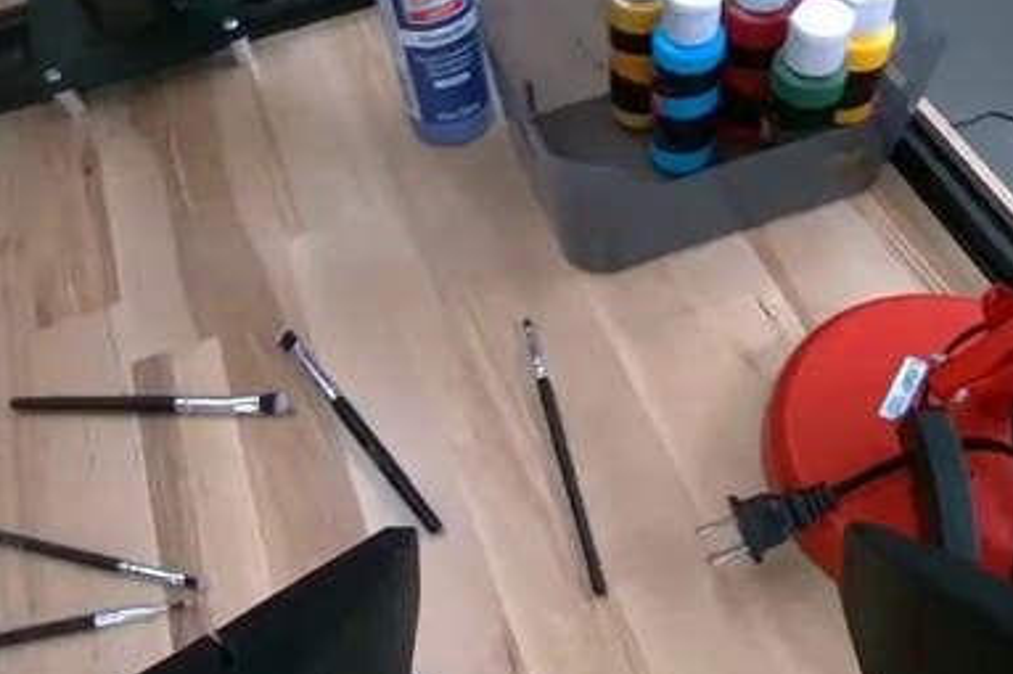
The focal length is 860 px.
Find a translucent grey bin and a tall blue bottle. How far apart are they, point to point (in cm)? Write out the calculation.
Translucent grey bin: at (633, 212), depth ≈ 39.4 cm
Tall blue bottle: at (445, 85), depth ≈ 44.4 cm
Difference in the image plane ≈ 12.1 cm
Depth difference = 44.4 - 39.4 = 5.0 cm
Straight-line distance = √(difference in the image plane² + depth difference²) = √(12.1² + 5.0²) = 13.1 cm
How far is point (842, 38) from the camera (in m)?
0.370
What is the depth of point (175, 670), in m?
0.067
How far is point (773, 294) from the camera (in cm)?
42.1
